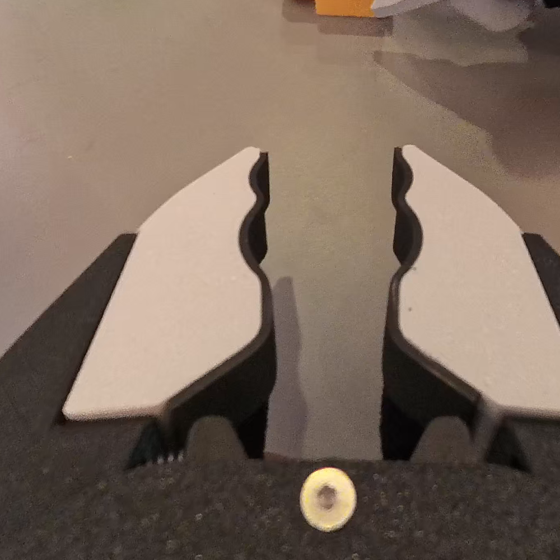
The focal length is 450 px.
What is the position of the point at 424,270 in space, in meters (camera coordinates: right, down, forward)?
(0.027, -0.002, 0.082)

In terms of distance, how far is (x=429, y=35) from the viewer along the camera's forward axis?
0.21 m

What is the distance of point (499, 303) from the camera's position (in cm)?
7.5

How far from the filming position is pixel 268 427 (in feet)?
0.55

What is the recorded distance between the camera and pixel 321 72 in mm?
209

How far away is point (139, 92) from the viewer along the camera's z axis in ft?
0.71

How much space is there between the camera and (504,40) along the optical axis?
0.661 feet

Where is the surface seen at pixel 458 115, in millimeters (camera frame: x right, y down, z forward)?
(84, -78, 193)

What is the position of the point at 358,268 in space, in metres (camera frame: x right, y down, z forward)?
(0.032, -0.006, 0.179)

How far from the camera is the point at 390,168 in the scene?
0.19 m

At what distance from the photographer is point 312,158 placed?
19.5 centimetres

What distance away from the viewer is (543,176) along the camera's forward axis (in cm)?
17.9
